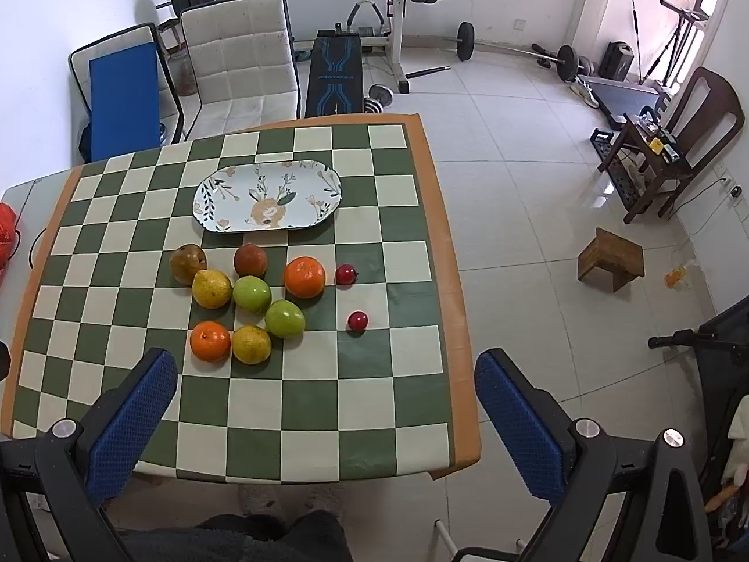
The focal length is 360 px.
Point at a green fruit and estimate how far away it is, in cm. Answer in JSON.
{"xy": [284, 316], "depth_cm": 49.5}
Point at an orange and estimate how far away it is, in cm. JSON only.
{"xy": [303, 276], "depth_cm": 52.9}
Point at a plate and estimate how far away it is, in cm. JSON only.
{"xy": [287, 193], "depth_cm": 65.4}
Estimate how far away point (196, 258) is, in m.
0.548
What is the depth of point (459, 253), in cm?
137.6
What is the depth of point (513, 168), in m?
1.593
